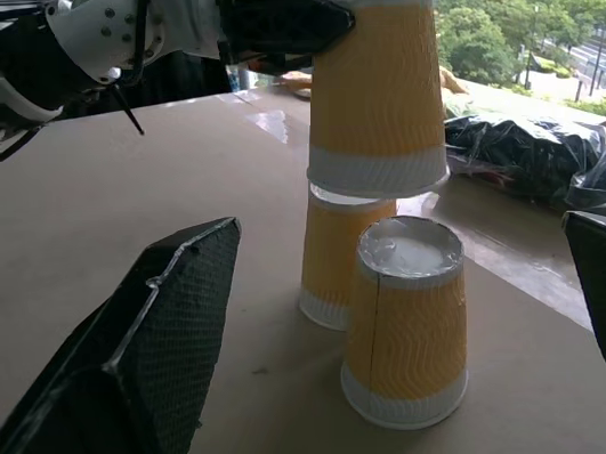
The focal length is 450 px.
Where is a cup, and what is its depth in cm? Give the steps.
Location: (404, 374)
Edge pixels: (404, 217), (404, 429)
Span in pixels = 429 - 217 = 212 px
True span ≈ 10.1 cm
Distance = focal length * true span / span in pixels = 450 * 10.1 / 212 = 21.4 cm
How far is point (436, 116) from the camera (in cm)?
22.3
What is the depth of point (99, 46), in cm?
28.5
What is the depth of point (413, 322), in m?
0.201
